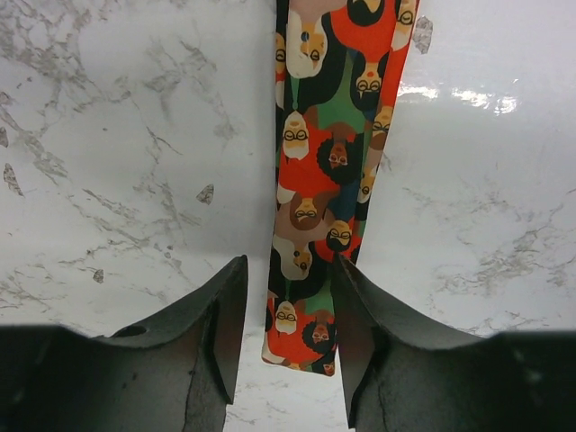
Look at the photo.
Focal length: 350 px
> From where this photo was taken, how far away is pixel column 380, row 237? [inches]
approximately 6.4 inches
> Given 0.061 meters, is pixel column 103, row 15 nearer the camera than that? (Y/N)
N
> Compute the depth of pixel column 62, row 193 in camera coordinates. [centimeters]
approximately 16.3 centimeters
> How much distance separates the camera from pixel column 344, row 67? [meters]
approximately 0.114 meters
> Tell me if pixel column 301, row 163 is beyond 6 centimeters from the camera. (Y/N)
Y
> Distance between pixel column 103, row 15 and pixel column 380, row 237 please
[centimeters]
approximately 13.9 centimeters
